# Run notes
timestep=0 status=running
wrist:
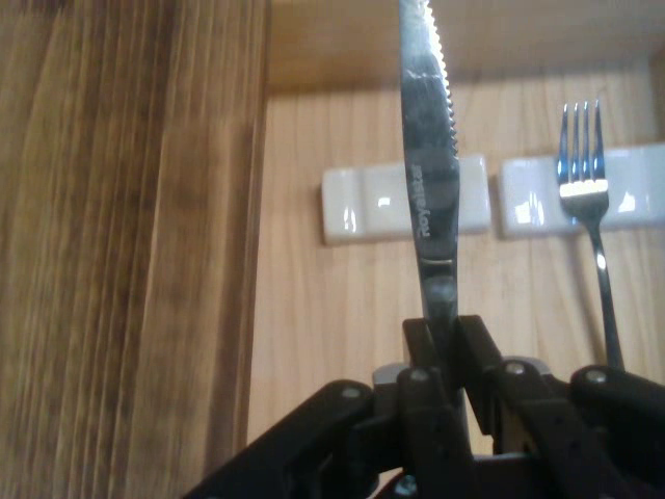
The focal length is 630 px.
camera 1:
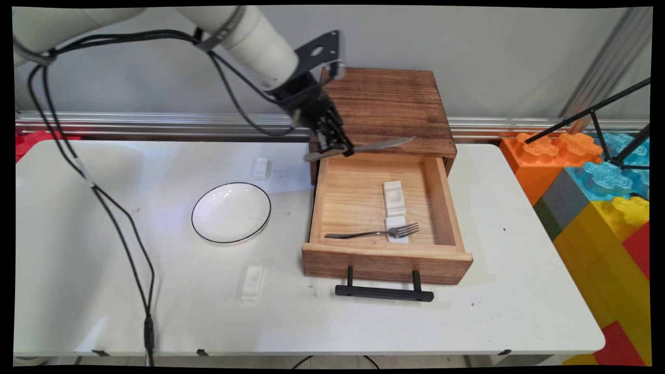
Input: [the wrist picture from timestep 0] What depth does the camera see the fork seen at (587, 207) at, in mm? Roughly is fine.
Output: 366
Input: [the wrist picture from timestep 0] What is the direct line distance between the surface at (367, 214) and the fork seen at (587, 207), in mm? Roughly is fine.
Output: 128
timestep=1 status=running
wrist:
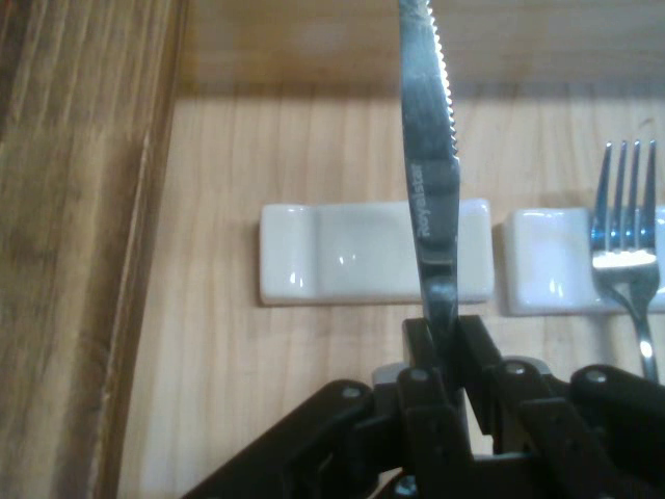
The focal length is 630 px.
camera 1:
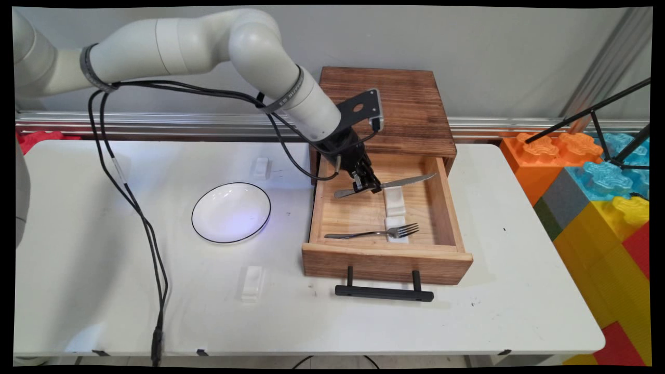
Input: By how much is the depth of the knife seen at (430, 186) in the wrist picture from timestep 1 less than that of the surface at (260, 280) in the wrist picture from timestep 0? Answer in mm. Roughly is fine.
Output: 232
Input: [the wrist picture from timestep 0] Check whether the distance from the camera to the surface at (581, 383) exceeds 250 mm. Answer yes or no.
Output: No
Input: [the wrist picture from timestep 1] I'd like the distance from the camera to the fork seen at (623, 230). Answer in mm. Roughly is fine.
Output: 263
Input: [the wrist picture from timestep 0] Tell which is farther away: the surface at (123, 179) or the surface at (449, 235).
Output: surface at (123, 179)
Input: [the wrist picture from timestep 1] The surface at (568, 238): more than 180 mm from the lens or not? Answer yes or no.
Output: Yes
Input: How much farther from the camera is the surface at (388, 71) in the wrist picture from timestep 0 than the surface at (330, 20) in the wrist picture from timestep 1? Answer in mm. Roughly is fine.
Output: 150
